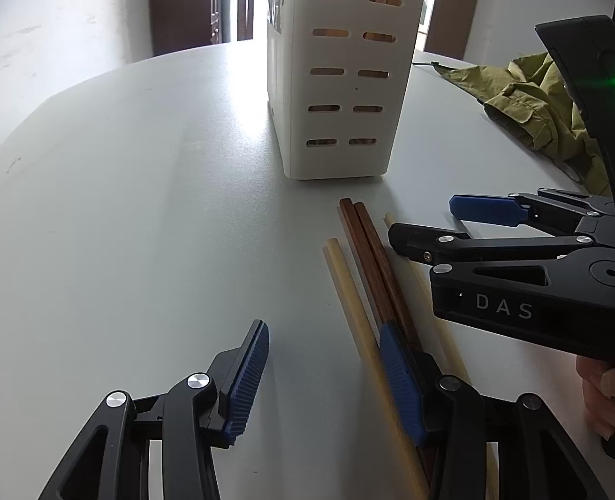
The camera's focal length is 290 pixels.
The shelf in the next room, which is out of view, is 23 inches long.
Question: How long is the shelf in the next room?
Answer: The shelf in the next room is 23 inches long.

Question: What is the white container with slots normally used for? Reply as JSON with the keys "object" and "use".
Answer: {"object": "white slotted container", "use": "holding or storing things"}

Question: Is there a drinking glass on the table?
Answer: No, there isn't.

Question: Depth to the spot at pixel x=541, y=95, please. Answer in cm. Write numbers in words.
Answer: twenty-eight centimetres

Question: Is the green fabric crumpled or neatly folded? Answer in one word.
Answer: Crumpled

